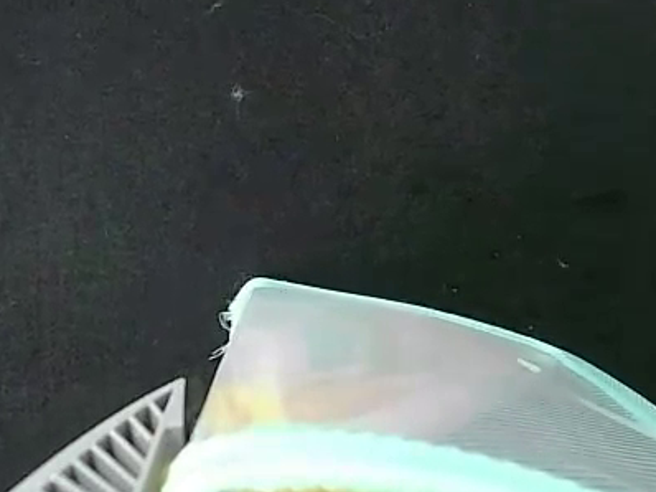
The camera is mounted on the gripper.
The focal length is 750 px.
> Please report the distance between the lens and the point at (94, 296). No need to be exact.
0.24 metres from the camera.
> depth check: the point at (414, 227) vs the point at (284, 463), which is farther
That's the point at (414, 227).
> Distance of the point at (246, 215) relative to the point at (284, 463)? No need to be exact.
I get 0.16 metres.
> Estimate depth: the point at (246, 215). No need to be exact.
Looks like 0.25 metres.
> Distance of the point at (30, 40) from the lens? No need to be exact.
It's roughly 0.26 metres from the lens.
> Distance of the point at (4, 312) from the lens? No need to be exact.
It's roughly 0.24 metres from the lens.
